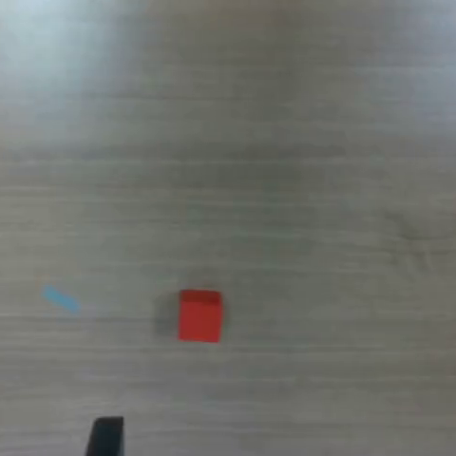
(1) Work out how far the red cube at (200, 325) is from the camera's viewpoint.
a. 0.17 metres
b. 0.35 metres
Solution: b
